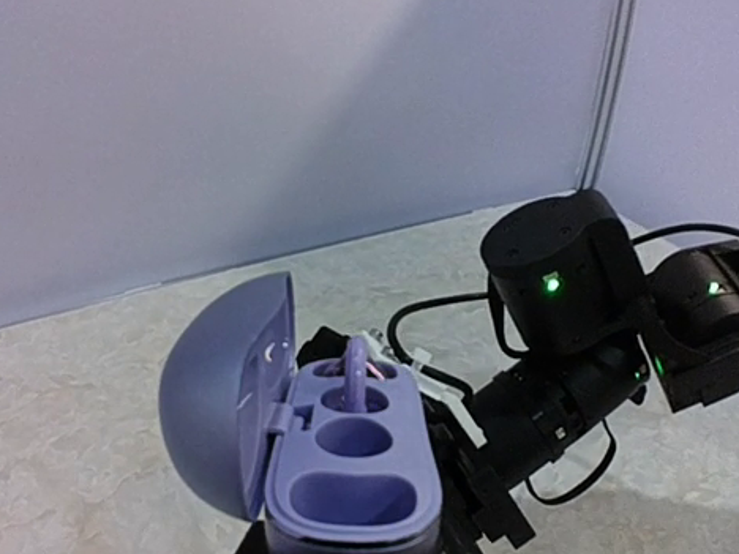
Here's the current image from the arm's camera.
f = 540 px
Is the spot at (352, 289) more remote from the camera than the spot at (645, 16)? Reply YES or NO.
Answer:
NO
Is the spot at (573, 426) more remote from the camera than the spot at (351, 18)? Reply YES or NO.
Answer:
NO
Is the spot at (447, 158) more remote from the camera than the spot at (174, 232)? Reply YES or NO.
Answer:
YES
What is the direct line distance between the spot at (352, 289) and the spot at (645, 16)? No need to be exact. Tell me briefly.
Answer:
Estimated: 71 centimetres.
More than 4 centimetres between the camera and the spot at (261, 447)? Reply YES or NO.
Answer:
YES
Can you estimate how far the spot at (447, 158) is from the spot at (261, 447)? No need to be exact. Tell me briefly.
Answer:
approx 71 centimetres
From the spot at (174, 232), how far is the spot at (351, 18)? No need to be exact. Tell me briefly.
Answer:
About 31 centimetres apart.
